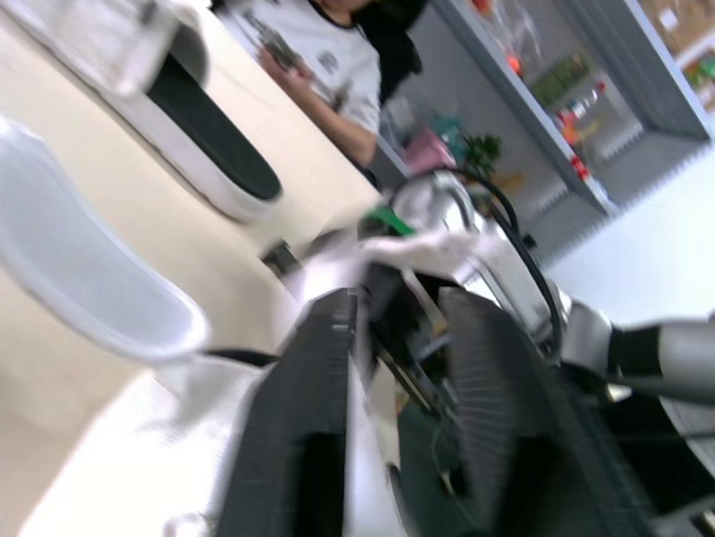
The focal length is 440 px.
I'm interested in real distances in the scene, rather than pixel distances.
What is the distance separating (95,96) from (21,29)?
5.3 cm

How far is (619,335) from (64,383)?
36.8 centimetres

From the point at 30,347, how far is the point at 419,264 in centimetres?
15.6

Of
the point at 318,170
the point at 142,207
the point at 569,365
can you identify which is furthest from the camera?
the point at 318,170

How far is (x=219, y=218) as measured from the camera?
12.48 inches

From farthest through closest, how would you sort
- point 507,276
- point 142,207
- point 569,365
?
point 569,365 > point 142,207 > point 507,276

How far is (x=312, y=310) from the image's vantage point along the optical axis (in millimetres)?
86

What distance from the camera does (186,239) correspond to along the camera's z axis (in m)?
0.275

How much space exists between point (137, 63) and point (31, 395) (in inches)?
8.50

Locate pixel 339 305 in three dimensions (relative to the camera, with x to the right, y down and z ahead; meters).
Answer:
(-0.004, 0.007, 0.086)

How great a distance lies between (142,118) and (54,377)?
0.192m

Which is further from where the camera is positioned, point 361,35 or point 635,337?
point 361,35

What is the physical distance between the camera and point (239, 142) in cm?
35.4

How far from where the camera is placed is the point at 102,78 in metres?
0.281

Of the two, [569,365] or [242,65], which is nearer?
[569,365]

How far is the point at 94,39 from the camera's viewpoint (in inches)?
10.71

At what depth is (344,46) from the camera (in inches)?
43.72

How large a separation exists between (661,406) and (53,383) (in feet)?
1.175

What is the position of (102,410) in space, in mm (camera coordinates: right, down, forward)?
(-100, 54, 170)

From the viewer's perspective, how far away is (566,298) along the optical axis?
0.365m

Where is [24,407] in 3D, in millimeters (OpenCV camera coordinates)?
(-118, 48, 153)

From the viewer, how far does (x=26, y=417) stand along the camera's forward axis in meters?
0.152
